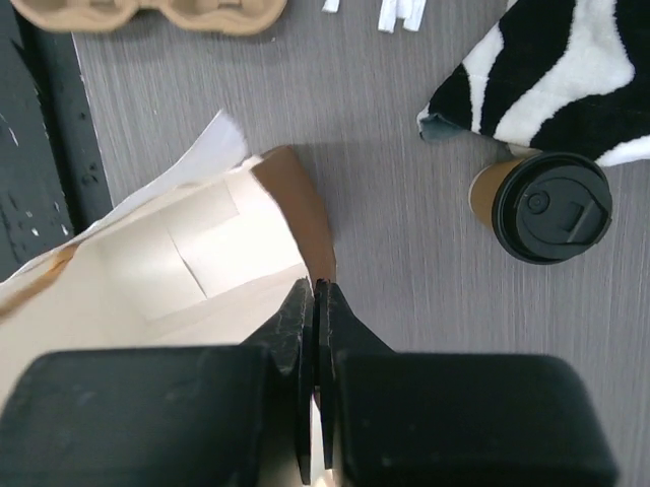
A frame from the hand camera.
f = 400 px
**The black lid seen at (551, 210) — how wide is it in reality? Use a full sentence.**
The estimated width of the black lid seen at (551, 210) is 8 cm.

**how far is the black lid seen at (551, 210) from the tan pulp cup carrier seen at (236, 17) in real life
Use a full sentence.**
From the tan pulp cup carrier seen at (236, 17) to the black lid seen at (551, 210) it is 28 cm.

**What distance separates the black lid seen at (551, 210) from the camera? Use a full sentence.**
Along the camera's viewing axis, the black lid seen at (551, 210) is 29 cm out.

